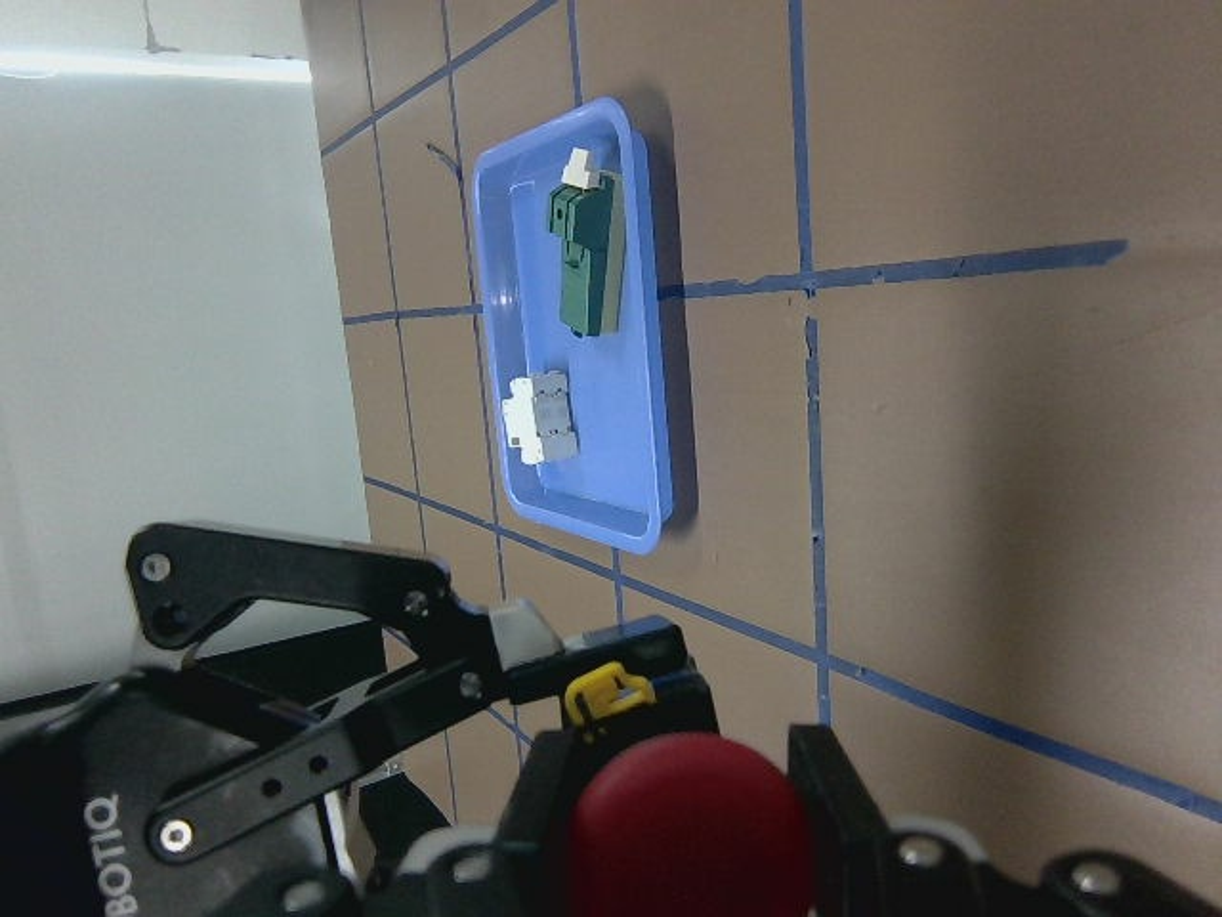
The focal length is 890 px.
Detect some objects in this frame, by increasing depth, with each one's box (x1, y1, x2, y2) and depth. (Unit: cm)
white plastic block: [489, 598, 563, 671], 21.4 cm
white plastic block: [561, 147, 601, 189], 61.6 cm
green plastic block: [548, 172, 624, 336], 63.1 cm
blue plastic tray: [474, 99, 672, 554], 71.2 cm
white plastic block: [502, 371, 579, 466], 75.2 cm

